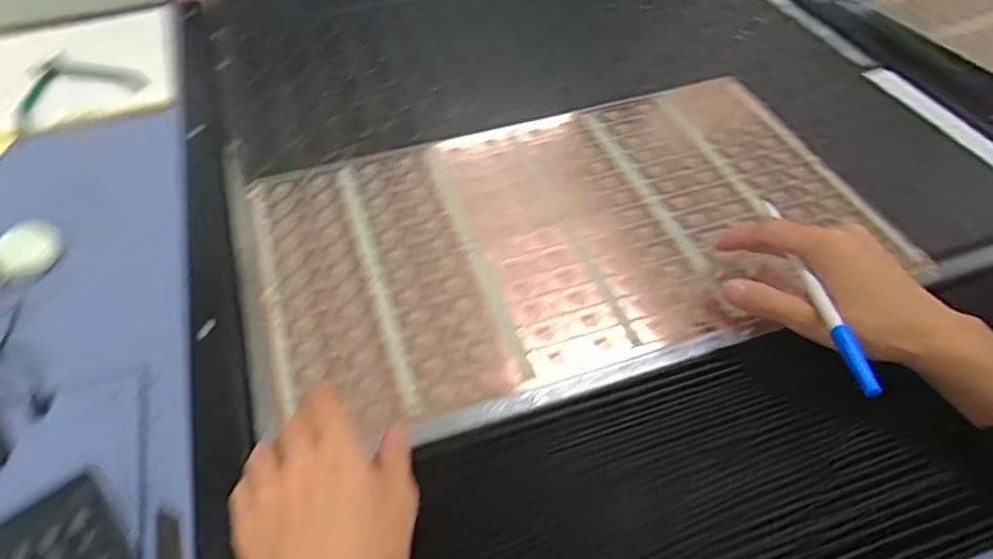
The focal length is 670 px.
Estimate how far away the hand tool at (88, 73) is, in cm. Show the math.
Edge pixels: (14, 129), (149, 79)
Physical span across the line of sight ≈ 15.6 cm
Apparent span = √((149 - 14)² + (129 - 79)²) = 144 px
Distance = focal length × physical span / apparent span = 670 × 15.6 / 144 = 72.6 cm
